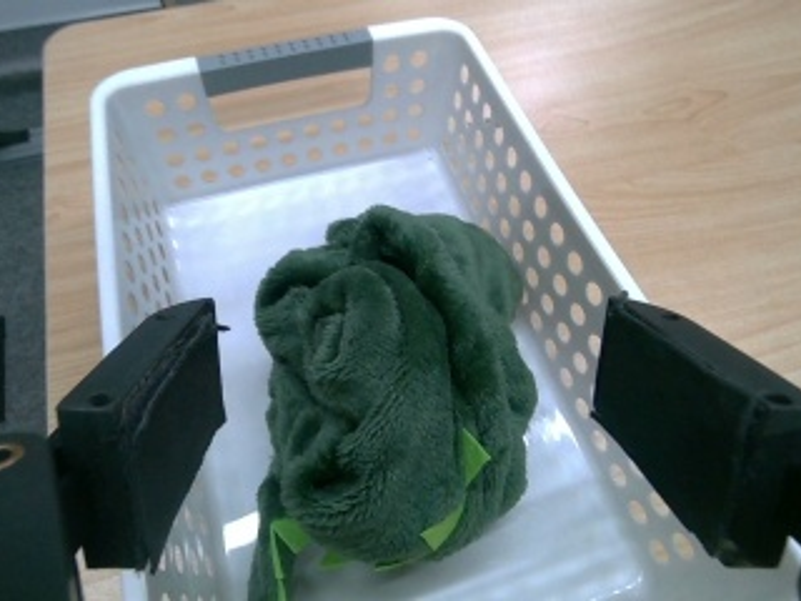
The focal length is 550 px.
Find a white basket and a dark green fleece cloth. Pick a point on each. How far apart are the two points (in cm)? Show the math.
White basket: at (219, 196), depth ≈ 29.1 cm
Dark green fleece cloth: at (386, 306), depth ≈ 15.3 cm
Difference across the image ≈ 10.0 cm
Depth difference = 29.1 - 15.3 = 13.8 cm
Straight-line distance = √(difference across the image² + depth difference²) = √(10.0² + 13.8²) = 17.0 cm
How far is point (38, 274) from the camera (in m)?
0.969
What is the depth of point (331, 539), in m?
0.138
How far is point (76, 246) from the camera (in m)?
0.279
